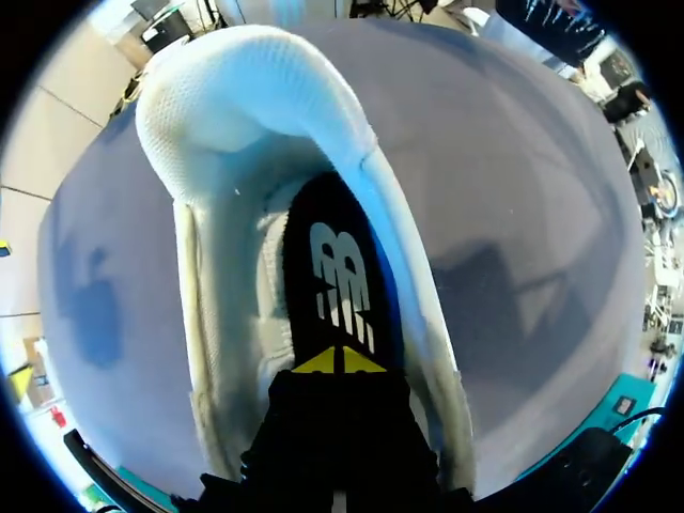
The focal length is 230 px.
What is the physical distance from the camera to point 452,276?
13.8 centimetres

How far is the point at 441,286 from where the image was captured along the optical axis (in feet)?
0.451

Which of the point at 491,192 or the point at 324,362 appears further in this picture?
the point at 491,192

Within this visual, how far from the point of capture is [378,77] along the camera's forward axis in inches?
5.77

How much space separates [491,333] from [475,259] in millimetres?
59

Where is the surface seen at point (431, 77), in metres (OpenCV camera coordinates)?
(0.085, -0.173, 0.146)

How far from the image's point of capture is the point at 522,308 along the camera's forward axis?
0.135 metres

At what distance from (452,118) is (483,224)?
9.4 cm

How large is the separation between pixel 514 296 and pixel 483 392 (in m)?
0.081

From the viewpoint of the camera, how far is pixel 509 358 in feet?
0.438

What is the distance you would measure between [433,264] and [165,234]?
0.672 feet

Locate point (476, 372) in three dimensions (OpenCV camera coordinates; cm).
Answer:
(10.3, 8.4, 13.4)

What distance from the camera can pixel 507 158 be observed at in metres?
0.141

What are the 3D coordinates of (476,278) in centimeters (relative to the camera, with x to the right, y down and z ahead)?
(9.5, 1.2, 13.7)

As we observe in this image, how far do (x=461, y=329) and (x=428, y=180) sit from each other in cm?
10.6

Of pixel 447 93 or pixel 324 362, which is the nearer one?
pixel 324 362

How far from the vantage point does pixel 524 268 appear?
0.449 feet

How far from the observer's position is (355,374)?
0.247 ft

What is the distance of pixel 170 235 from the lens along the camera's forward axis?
143mm

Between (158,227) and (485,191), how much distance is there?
264mm
